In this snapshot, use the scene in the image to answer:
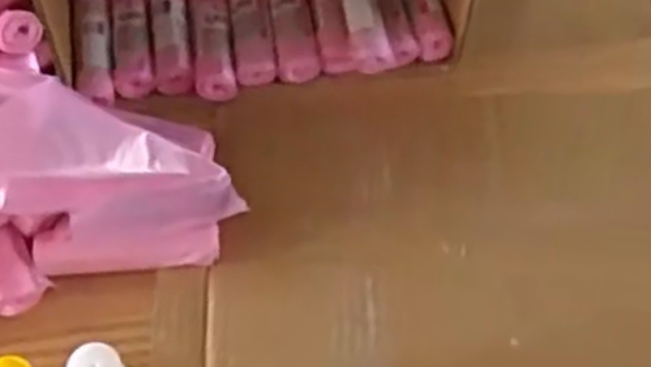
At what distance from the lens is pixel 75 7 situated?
71.7 cm

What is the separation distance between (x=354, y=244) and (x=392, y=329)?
0.067 meters

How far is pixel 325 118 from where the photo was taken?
698mm

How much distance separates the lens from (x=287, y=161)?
0.680m

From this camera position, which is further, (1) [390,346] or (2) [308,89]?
(2) [308,89]

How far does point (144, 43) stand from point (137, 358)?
24.3 cm

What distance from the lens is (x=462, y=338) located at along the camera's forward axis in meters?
0.597

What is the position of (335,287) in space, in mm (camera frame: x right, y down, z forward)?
(7, 68, 623)

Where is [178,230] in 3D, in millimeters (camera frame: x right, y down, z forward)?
(-95, 30, 611)

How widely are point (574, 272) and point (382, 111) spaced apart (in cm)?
17.7

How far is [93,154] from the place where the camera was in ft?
1.981

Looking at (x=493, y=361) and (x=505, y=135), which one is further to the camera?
(x=505, y=135)

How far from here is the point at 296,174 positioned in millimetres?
674

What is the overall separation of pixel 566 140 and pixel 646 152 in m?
0.055

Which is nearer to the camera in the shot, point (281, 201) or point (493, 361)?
point (493, 361)

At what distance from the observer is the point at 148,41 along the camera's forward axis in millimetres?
708

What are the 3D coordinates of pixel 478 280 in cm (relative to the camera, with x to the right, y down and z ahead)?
(9.8, 6.2, 62.1)

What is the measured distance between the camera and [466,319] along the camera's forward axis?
0.605 meters

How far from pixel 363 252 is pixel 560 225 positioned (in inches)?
5.15

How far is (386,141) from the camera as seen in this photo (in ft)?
2.254

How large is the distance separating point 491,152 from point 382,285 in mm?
129
